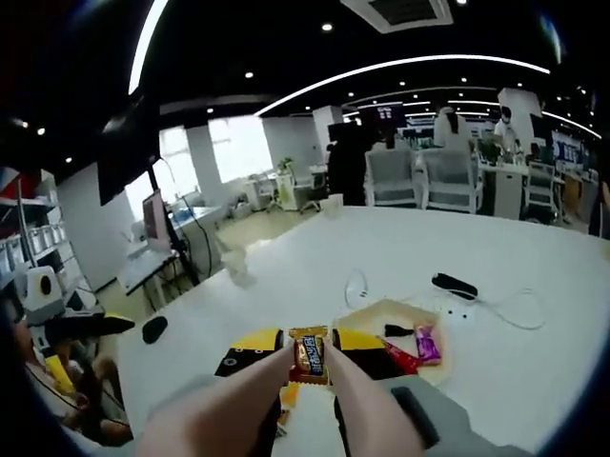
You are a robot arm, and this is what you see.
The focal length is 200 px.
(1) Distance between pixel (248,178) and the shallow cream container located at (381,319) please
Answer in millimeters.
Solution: 4817mm
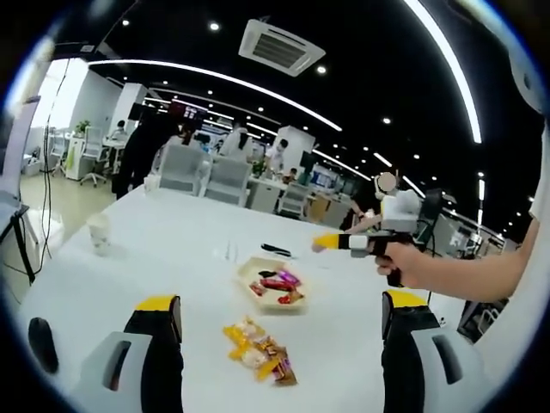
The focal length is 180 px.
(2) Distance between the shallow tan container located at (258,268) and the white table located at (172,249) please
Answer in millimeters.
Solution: 256mm
